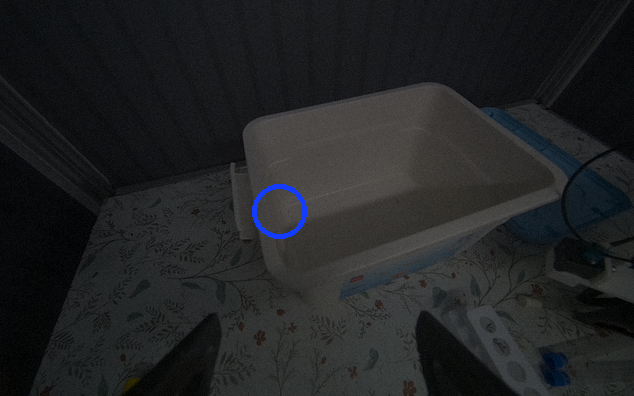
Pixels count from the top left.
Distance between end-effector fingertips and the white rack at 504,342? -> 29 cm
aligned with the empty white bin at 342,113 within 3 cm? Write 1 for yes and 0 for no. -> 0
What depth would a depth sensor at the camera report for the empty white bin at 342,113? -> 34 cm
